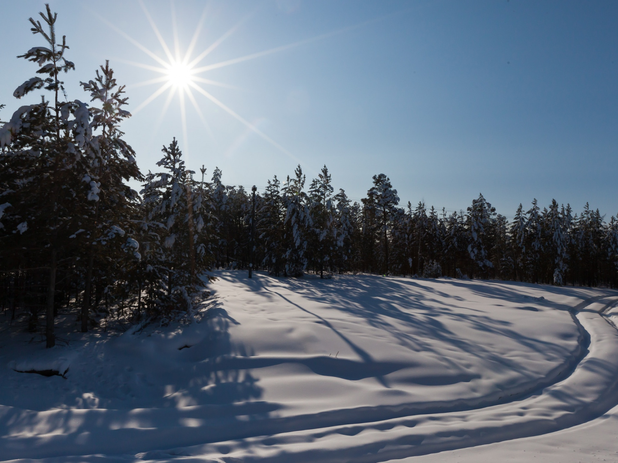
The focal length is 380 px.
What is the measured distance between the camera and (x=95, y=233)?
45.7 feet

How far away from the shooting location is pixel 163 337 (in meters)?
14.4

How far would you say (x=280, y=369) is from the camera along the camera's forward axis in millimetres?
11057

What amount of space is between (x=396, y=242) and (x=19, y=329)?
44.6m

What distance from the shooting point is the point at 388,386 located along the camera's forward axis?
384 inches

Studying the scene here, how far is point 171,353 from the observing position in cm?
1315

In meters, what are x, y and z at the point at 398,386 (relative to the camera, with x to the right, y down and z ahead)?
(2.37, 4.09, 9.74)

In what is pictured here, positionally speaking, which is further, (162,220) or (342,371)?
(162,220)

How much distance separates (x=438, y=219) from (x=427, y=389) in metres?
48.3

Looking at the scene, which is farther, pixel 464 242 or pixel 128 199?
pixel 464 242

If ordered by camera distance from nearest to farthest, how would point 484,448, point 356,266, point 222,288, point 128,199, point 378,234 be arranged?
point 484,448
point 128,199
point 222,288
point 378,234
point 356,266

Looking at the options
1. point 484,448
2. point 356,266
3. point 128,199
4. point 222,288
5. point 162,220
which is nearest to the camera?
point 484,448

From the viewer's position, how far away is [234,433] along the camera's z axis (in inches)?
299

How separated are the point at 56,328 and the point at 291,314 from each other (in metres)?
9.59

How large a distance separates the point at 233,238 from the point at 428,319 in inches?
1510

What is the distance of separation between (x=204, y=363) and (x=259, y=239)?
33481mm

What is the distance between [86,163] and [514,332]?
1787 cm

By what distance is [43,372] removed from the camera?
483 inches

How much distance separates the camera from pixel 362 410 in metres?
8.27

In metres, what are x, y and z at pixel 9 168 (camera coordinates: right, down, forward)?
(-10.05, -2.13, 13.82)

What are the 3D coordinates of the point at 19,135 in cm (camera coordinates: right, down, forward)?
(-944, -316, 1340)

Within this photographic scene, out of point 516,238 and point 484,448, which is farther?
point 516,238

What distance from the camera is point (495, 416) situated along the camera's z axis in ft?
26.1
